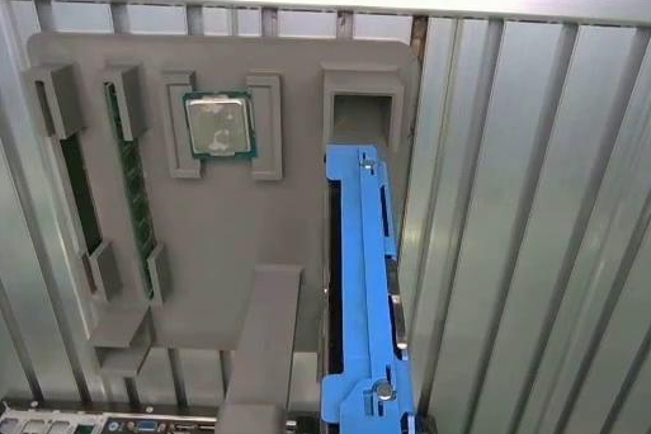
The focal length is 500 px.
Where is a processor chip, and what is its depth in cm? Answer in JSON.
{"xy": [218, 117], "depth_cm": 27.0}
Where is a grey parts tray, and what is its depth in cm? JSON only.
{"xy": [179, 229], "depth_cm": 32.1}
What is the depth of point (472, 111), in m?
0.290
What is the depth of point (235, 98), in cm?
26.7
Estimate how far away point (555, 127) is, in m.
0.294
